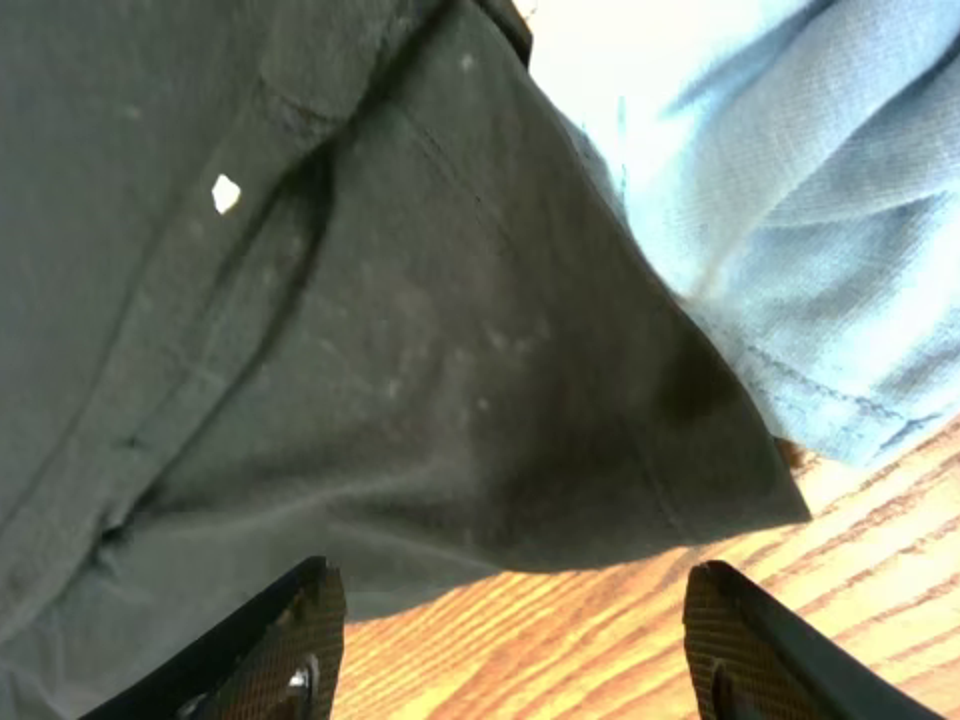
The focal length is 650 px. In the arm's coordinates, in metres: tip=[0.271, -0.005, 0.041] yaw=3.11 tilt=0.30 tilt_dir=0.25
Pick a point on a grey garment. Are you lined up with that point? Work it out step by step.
Grey garment: at (369, 369)
Going straight down, the gripper lands at: (580, 412)
Gap right in the image ≈ -0.049 m
Gap up in the image ≈ 0.001 m
Image right, in the arm's axes = (cos(yaw), sin(yaw)) = (cos(3.11), sin(3.11)) = (-1.000, 0.032)
Image up, in the arm's axes = (-sin(yaw), cos(yaw)) = (-0.032, -1.000)
Move = gap right × image right + gap up × image up = -0.049 × (-1.000, 0.032) + 0.001 × (-0.032, -1.000) = (0.049, -0.003) m
Goal = tip + move = (0.271, -0.005) + (0.049, -0.003) = (0.320, -0.008) m
Distance to move = √(0.049² + (-0.003)²) = 0.049 m
Lined up (within 0.02 m)? 0.049 ≥ 0.02, so no
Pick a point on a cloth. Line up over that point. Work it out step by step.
Cloth: at (871, 159)
Going straight down, the gripper lands at: (580, 412)
Gap right in the image ≈ 0.040 m
Gap up in the image ≈ 0.057 m
Image right, in the arm's axes = (cos(yaw), sin(yaw)) = (cos(3.11), sin(3.11)) = (-1.000, 0.032)
Image up, in the arm's axes = (-sin(yaw), cos(yaw)) = (-0.032, -1.000)
Move = gap right × image right + gap up × image up = 0.040 × (-1.000, 0.032) + 0.057 × (-0.032, -1.000) = (-0.042, -0.056) m
Goal = tip + move = (0.271, -0.005) + (-0.042, -0.056) = (0.229, -0.061) m
Distance to move = √((-0.042)² + (-0.056)²) = 0.070 m
Lined up to begin with (within 0.02 m)? 0.070 ≥ 0.02, so no
